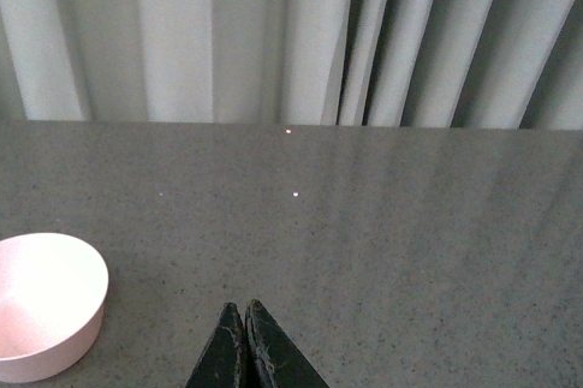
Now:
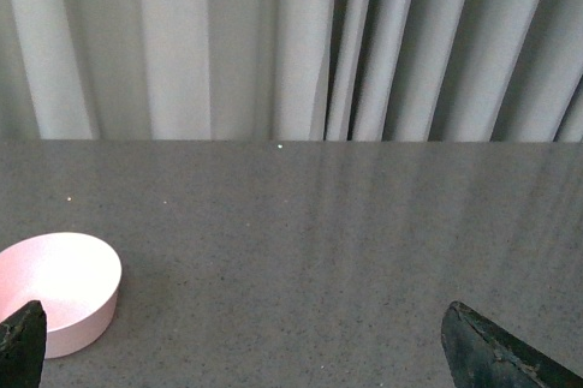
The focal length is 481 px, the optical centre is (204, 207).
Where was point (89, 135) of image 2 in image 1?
[79, 115]
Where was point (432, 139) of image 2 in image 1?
[456, 125]
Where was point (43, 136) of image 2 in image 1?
[29, 116]
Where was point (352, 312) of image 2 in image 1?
[373, 329]
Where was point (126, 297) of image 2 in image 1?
[115, 306]
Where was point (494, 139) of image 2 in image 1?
[524, 126]
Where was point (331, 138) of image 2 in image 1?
[344, 123]
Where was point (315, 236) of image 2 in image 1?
[329, 236]
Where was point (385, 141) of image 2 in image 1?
[404, 126]
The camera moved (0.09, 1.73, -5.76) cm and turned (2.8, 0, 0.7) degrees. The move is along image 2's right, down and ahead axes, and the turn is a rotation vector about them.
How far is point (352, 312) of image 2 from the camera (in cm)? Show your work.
In image 1: (373, 329)
Lens distortion: small
Without the rotation = (373, 329) rotated by (-2.8, 0, -0.7) degrees = (377, 352)
Disparity in y = 352 - 312 = 40 px
Pixels from centre = 352 - 207 = 145 px
Depth = (focal length * move down - pixels from centre * move ahead) / disparity = (481 * 1.73 - 145 * (-5.76)) / 40 = (832.13 - (-835.2)) / 40 = 1667.33 / 40 = 41.7 cm
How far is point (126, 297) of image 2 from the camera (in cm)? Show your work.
In image 1: (115, 306)
Lens distortion: small
Without the rotation = (115, 306) rotated by (-2.8, 0, -0.7) degrees = (115, 332)
Disparity in y = 332 - 297 = 35 px
Pixels from centre = 332 - 207 = 125 px
Depth = (focal length * move down - pixels from centre * move ahead) / disparity = (481 * 1.73 - 125 * (-5.76)) / 35 = (832.13 - (-720)) / 35 = 1552.13 / 35 = 44.3 cm
